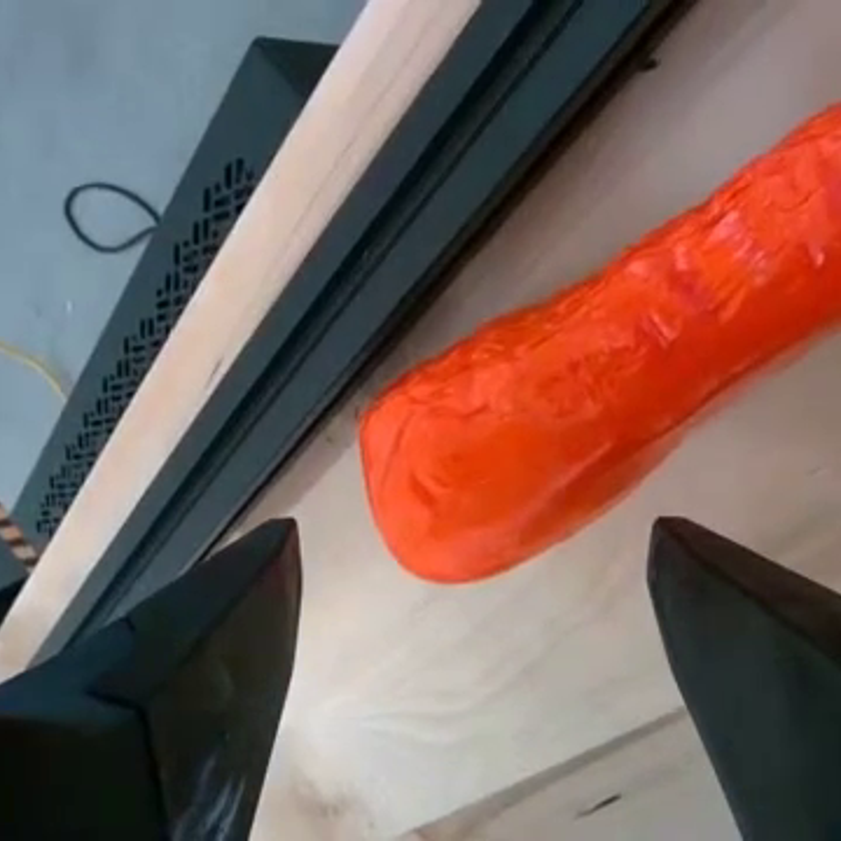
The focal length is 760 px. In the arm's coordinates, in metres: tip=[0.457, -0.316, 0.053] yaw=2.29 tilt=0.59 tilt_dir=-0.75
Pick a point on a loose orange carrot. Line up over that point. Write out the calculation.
Loose orange carrot: pixel (748, 304)
Where the gripper would land: (516, 512)
Offset right in the image: about 0.027 m
Offset up in the image: about 0.035 m
Image right, in the arm's axes = (cos(yaw), sin(yaw)) = (cos(2.29), sin(2.29)) = (-0.659, 0.752)
Image up, in the arm's axes = (-sin(yaw), cos(yaw)) = (-0.752, -0.659)
Move = offset right * image right + offset up * image up = 0.027 * (-0.659, 0.752) + 0.035 * (-0.752, -0.659) = (-0.044, -0.003) m
Target = tip + move = (0.457, -0.316) + (-0.044, -0.003) = (0.413, -0.319) m
Distance to move = sqrt((-0.044)^2 + (-0.003)^2) = 0.044 m
Lined up already (within 0.02 m)? 0.044 >= 0.02, so no
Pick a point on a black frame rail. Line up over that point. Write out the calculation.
Black frame rail: pixel (349, 351)
Where the gripper would land: (516, 512)
Offset right in the image: about -0.045 m
Offset up in the image: about 0.014 m
Image right, in the arm's axes = (cos(yaw), sin(yaw)) = (cos(2.29), sin(2.29)) = (-0.659, 0.752)
Image up, in the arm's axes = (-sin(yaw), cos(yaw)) = (-0.752, -0.659)
Move = offset right * image right + offset up * image up = -0.045 * (-0.659, 0.752) + 0.014 * (-0.752, -0.659) = (0.019, -0.043) m
Target = tip + move = (0.457, -0.316) + (0.019, -0.043) = (0.476, -0.359) m
Distance to move = sqrt(0.019^2 + (-0.043)^2) = 0.047 m
Lined up already (within 0.02 m)? 0.047 >= 0.02, so no
